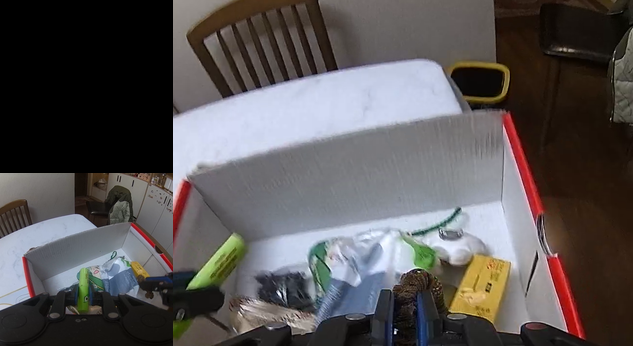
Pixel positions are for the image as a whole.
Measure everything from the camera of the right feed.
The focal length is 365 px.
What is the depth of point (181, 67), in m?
1.106
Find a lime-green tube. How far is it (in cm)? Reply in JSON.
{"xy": [219, 265], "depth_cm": 20.8}
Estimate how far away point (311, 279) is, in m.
0.318
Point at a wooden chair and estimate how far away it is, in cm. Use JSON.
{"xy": [267, 33], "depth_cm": 98.9}
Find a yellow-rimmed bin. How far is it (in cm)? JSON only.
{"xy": [479, 82], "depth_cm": 125.7}
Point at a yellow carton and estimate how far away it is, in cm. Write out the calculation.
Pixel: (481, 289)
Opposite edges: (461, 281), (504, 294)
Size in pixels = √((504 − 461)² + (294 − 281)²) = 45 px
Physical size ≈ 3.2 cm
Depth = focal length × physical size / size in pixels = 365 × 3.2 / 45 = 26.0 cm
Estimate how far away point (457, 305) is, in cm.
23.4
